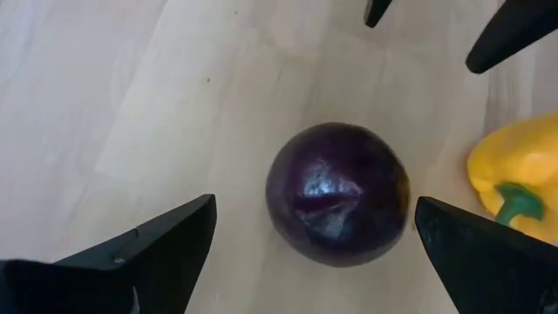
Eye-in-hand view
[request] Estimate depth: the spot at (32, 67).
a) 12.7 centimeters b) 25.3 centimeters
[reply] a) 12.7 centimeters
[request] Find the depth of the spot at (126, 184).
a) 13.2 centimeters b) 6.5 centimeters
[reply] a) 13.2 centimeters
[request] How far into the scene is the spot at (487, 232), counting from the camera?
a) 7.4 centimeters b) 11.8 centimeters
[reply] a) 7.4 centimeters
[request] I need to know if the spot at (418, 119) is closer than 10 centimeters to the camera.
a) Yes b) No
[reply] b) No
